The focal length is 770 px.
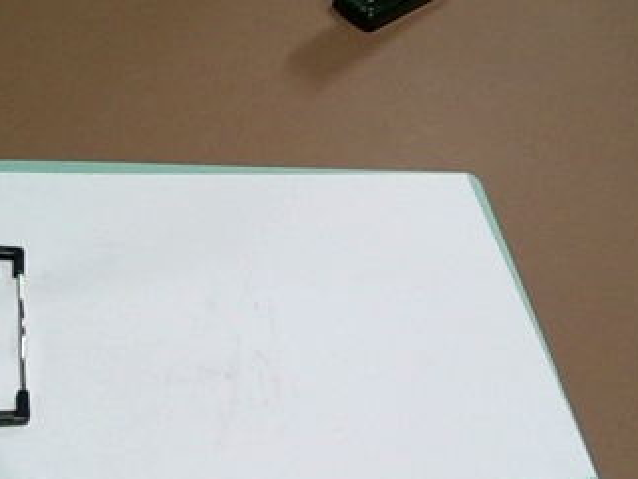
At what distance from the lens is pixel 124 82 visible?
483 millimetres

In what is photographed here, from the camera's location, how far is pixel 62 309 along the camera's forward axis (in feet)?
1.212

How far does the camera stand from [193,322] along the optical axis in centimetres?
38.5

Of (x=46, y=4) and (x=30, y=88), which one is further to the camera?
(x=46, y=4)

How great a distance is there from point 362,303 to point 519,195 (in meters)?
0.157

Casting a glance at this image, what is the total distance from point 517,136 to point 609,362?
0.597 feet

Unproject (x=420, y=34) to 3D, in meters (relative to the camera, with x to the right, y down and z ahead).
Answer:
(0.075, -0.151, 0.600)

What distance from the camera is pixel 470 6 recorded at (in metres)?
0.643

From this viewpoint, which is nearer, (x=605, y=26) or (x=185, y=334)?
(x=185, y=334)

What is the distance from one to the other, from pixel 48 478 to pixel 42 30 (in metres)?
0.296

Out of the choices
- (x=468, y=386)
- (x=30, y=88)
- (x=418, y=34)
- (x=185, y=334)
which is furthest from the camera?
(x=418, y=34)

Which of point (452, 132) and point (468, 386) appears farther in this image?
point (452, 132)

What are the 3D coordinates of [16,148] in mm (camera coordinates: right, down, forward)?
(-167, -50, 428)

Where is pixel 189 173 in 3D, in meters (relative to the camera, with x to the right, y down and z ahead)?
(-0.075, -0.037, 0.448)

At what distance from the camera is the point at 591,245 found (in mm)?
510

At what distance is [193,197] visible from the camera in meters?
0.438

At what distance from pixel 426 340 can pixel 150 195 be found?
0.172m

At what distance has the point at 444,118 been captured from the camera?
21.57 inches

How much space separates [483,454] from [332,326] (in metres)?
0.102

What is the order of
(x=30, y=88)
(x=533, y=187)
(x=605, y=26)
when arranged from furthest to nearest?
(x=605, y=26)
(x=533, y=187)
(x=30, y=88)

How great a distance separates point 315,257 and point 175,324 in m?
0.093

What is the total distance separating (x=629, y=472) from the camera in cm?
40.6

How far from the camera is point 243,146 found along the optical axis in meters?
0.477
